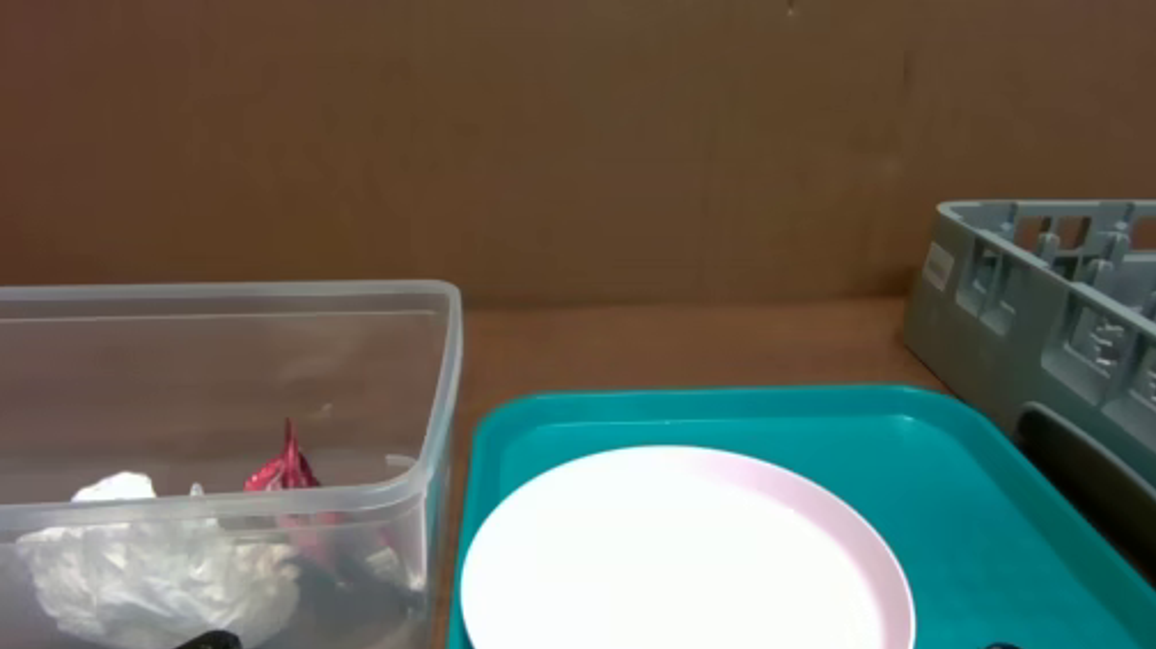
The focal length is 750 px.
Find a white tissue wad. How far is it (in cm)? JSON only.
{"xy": [143, 583], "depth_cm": 24.4}
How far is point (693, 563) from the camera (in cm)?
34.2
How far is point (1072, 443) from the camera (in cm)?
40.0
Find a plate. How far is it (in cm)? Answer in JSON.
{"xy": [689, 611], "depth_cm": 31.7}
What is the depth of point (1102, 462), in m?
0.381
